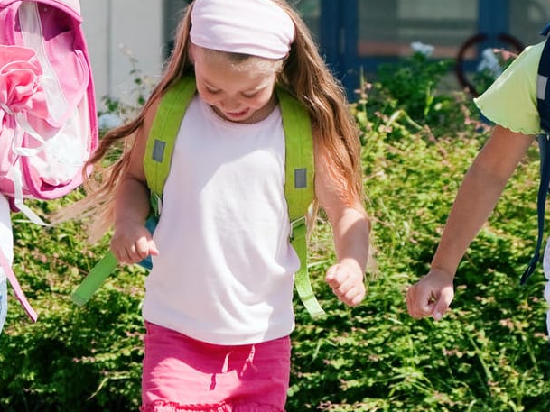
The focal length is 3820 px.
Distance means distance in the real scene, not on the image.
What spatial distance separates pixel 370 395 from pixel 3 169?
14.7ft

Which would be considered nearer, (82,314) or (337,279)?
(337,279)

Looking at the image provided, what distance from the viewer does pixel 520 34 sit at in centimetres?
3059

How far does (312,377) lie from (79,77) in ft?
12.0

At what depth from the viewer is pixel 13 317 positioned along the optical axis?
1336cm

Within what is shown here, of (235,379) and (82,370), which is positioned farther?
(82,370)

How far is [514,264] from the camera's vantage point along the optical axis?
13.2 m

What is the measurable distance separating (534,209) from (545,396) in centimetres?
119

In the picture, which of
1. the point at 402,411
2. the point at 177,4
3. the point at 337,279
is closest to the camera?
the point at 337,279

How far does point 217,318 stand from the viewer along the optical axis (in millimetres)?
8610

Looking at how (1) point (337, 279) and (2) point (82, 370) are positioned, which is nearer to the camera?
(1) point (337, 279)

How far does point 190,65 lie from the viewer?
906 centimetres

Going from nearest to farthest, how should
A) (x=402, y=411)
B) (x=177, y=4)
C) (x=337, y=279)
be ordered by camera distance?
1. (x=337, y=279)
2. (x=402, y=411)
3. (x=177, y=4)

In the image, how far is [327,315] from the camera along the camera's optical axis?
12862 mm

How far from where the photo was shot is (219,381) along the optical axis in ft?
28.5

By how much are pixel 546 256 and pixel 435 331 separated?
396 cm

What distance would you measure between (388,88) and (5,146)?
36.8 ft

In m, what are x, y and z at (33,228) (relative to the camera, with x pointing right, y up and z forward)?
(-0.90, -0.08, 14.27)

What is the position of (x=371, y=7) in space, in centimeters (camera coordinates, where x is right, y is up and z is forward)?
(78, 160, 3071)

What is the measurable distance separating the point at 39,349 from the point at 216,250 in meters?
4.65

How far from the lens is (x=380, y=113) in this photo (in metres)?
16.5

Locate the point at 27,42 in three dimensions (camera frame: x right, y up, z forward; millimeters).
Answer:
(-586, 387, 9035)

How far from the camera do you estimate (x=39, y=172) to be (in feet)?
29.0
